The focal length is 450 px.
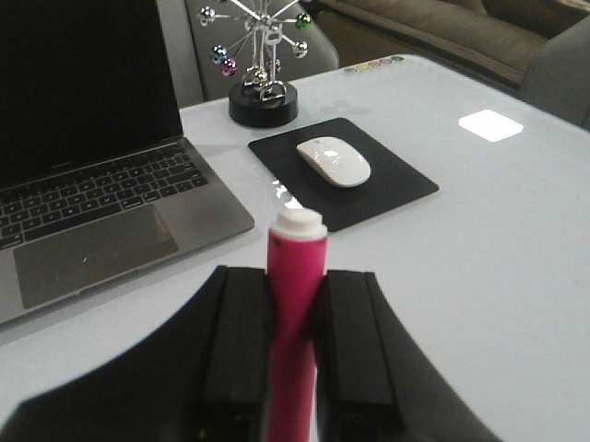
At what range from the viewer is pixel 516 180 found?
56.6 centimetres

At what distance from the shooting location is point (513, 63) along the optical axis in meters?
1.14

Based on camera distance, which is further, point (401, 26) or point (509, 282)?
point (401, 26)

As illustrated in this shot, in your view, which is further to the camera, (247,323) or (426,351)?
(426,351)

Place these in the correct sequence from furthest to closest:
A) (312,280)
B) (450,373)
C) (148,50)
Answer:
(148,50), (450,373), (312,280)

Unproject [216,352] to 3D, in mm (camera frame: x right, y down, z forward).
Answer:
(-15, 28, 83)

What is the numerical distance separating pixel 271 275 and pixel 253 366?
3.3cm

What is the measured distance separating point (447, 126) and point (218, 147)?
1.107ft

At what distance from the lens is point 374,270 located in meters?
0.44

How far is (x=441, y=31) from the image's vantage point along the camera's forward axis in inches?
50.35

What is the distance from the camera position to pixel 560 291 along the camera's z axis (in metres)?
0.43

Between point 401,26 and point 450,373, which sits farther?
point 401,26

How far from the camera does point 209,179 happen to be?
54.0cm

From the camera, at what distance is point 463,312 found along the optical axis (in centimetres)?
40.6

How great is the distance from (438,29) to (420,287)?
106.6 cm

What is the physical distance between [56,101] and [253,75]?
257 mm

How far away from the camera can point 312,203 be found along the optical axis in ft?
1.70

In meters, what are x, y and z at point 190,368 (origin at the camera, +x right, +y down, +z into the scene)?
(-0.017, 0.028, 0.075)

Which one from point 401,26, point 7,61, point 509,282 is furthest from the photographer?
point 401,26

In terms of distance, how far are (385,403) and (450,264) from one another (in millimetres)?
404

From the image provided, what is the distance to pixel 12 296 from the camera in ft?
1.30

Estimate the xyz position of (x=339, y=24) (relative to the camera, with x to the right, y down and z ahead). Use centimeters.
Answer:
(14.9, -59.8, 154.0)

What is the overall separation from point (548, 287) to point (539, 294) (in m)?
0.01
